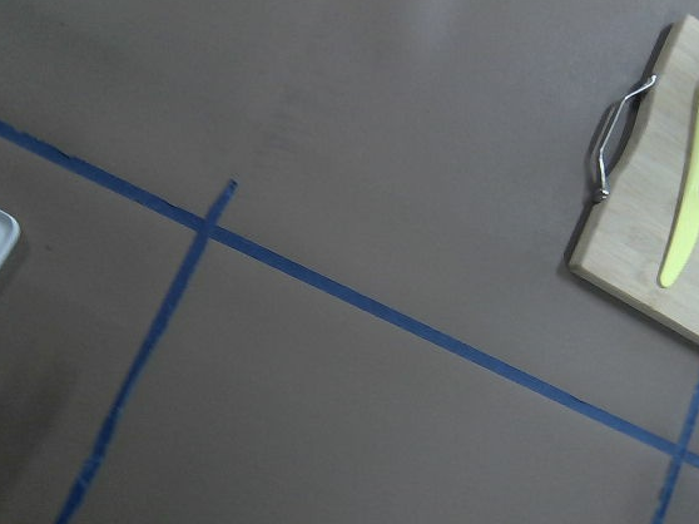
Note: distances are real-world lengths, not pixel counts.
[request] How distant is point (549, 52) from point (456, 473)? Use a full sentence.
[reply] The direct distance between point (456, 473) and point (549, 52) works out to 33.3 cm.
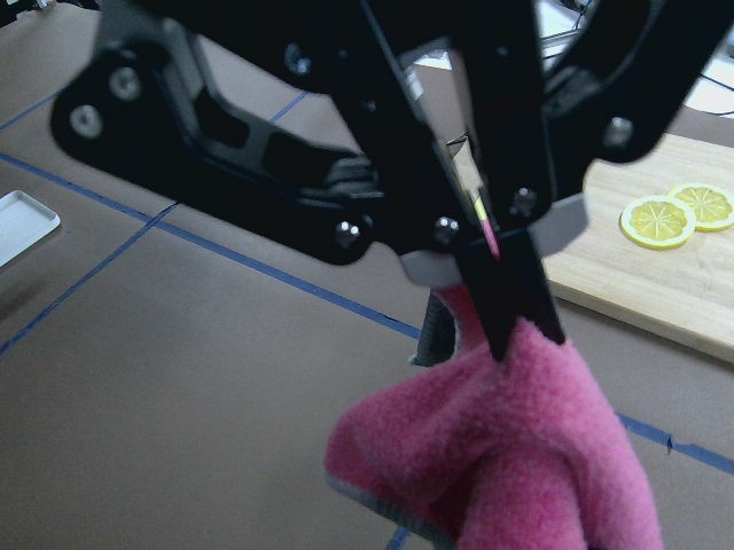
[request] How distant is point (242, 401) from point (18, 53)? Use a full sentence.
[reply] The direct distance between point (18, 53) and point (242, 401) works out to 93.7 cm.
